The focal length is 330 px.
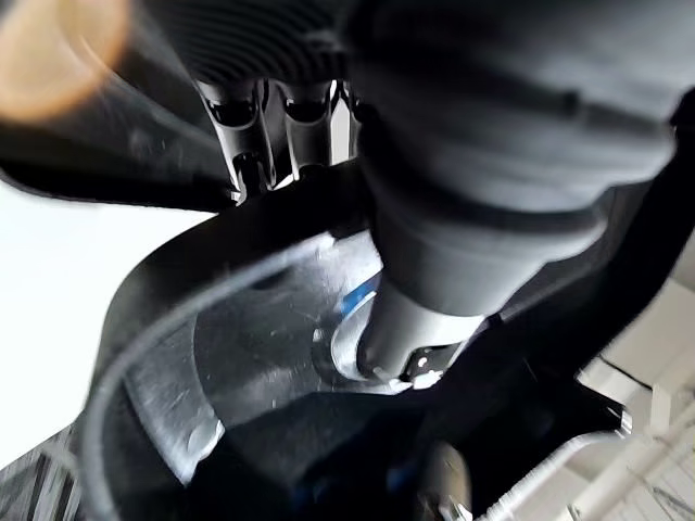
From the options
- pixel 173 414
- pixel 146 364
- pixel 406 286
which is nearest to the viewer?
pixel 406 286

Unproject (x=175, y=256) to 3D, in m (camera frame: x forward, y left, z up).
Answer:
(0.082, 0.045, 0.003)

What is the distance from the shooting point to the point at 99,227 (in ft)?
0.567

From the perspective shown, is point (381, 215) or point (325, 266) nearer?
point (381, 215)

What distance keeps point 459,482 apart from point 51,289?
0.783 ft

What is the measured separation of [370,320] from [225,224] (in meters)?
0.058

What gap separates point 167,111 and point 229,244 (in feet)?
0.470

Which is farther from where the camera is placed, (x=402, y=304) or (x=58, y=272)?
(x=58, y=272)

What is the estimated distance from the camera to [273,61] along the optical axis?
7.4 cm

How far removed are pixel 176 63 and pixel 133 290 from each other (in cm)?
12.9

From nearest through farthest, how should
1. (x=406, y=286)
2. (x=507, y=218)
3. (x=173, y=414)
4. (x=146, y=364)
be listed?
(x=507, y=218)
(x=406, y=286)
(x=146, y=364)
(x=173, y=414)

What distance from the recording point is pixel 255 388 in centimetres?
19.5

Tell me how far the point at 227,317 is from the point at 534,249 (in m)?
0.141

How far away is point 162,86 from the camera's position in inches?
6.49

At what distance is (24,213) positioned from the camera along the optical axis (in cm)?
14.0

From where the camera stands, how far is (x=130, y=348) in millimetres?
79

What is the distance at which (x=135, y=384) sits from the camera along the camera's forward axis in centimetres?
11.8

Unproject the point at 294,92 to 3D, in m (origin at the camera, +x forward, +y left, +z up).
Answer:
(0.108, 0.020, 0.058)

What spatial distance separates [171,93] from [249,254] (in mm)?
143

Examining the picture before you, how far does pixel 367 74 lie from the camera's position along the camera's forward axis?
2.49 inches

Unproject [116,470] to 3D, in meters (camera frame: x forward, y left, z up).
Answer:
(0.108, 0.080, -0.067)

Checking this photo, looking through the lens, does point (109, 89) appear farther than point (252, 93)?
Yes

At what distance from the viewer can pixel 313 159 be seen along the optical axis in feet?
0.457
